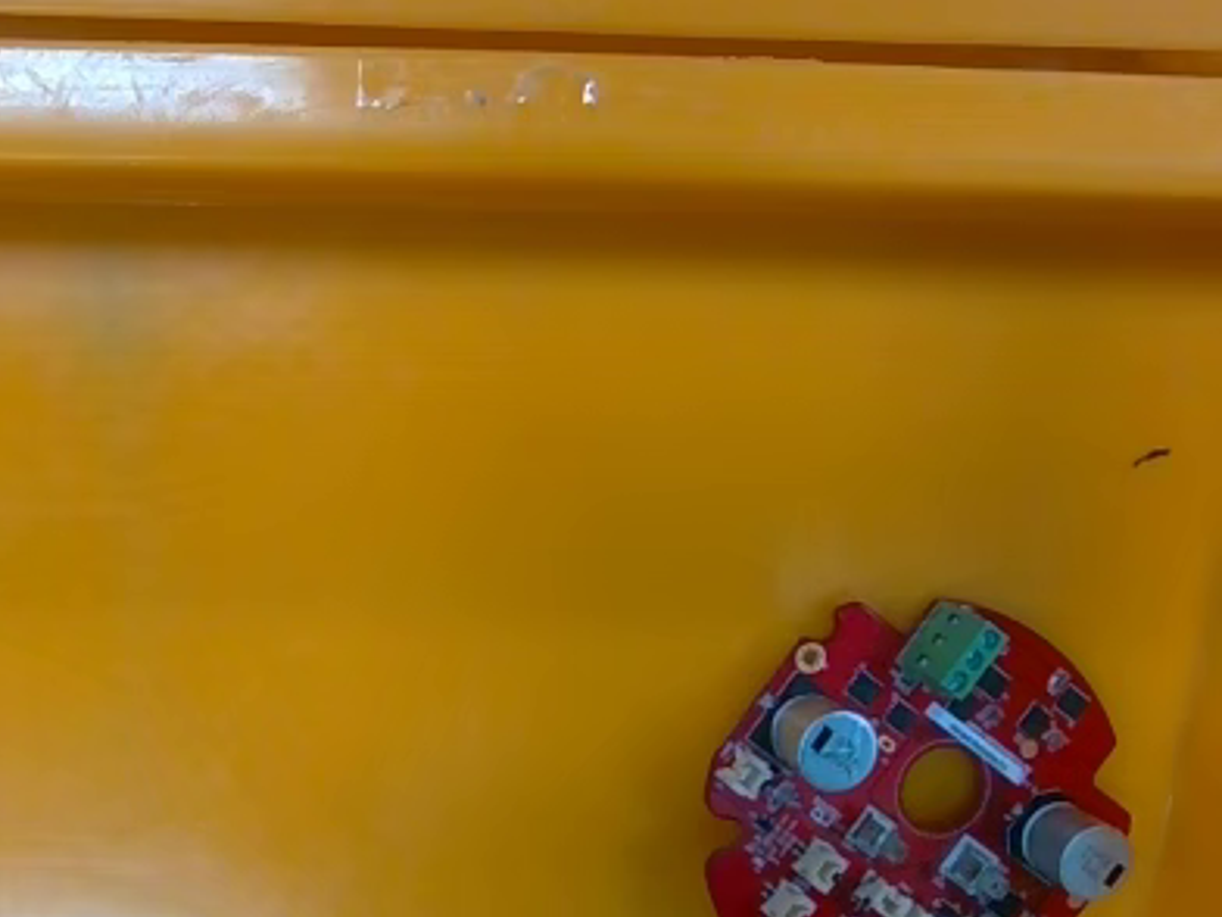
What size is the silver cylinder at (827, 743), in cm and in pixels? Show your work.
True size ≈ 2.0 cm
Edges: (783, 705), (866, 776)
Size in pixels = √((866 - 783)² + (776 - 705)²) = 109 px
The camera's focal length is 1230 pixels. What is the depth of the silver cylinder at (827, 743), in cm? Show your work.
Distance = focal length · true size / size in pixels = 1230 · 2.0 / 109 = 22.6 cm
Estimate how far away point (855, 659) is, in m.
0.246
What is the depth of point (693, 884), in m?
0.266
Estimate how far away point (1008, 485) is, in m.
0.243
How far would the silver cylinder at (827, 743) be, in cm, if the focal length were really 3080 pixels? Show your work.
Distance = focal length · true size / size in pixels = 3080 · 2.0 / 109 = 56.5 cm
